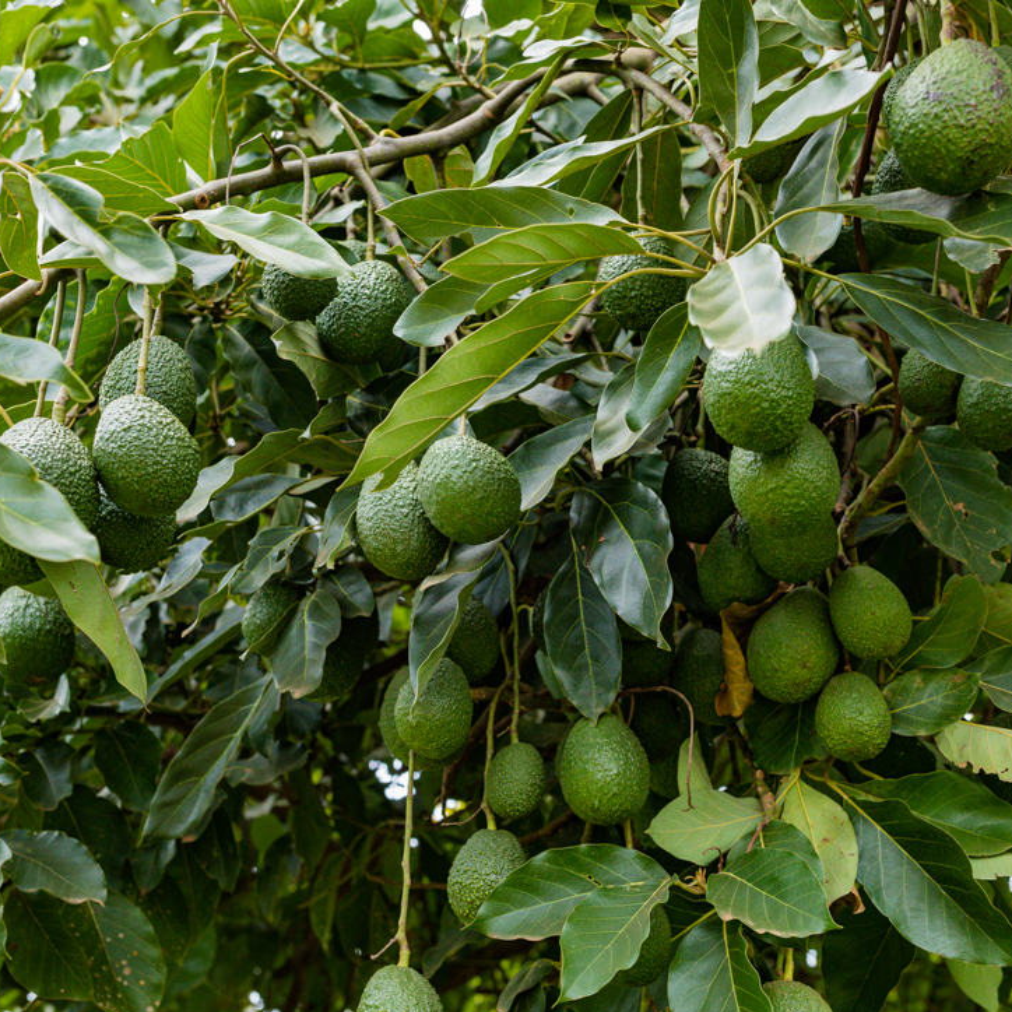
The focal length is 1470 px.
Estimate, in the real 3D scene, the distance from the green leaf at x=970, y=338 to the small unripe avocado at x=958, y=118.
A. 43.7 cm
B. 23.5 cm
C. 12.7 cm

C

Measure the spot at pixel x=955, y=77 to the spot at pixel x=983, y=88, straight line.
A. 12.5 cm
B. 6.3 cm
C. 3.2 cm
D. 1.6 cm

D

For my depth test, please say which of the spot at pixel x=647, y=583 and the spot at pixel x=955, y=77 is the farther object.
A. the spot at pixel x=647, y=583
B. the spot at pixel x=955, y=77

A

